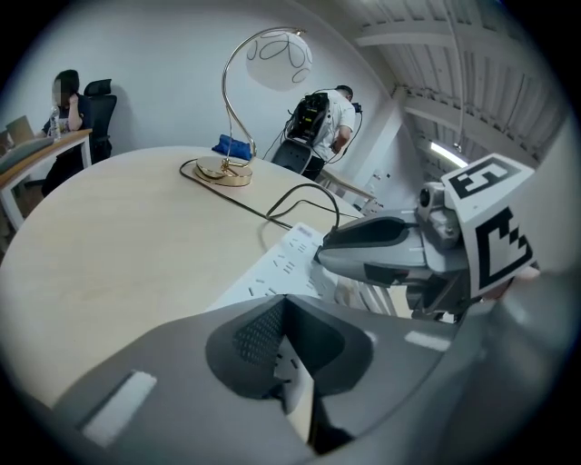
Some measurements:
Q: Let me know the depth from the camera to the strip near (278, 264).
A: 13.8 centimetres
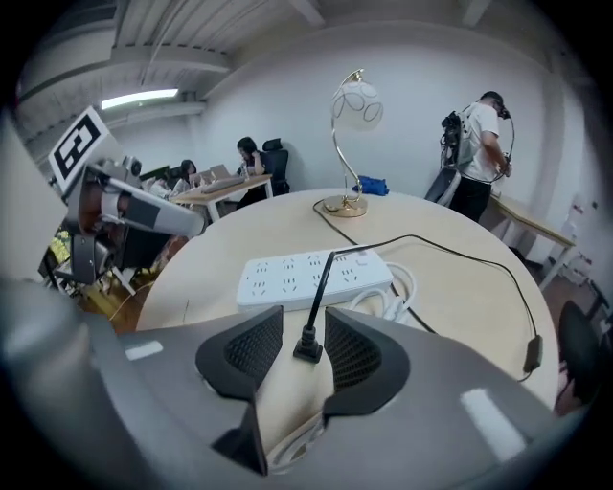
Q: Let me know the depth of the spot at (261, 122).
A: 170.0 centimetres
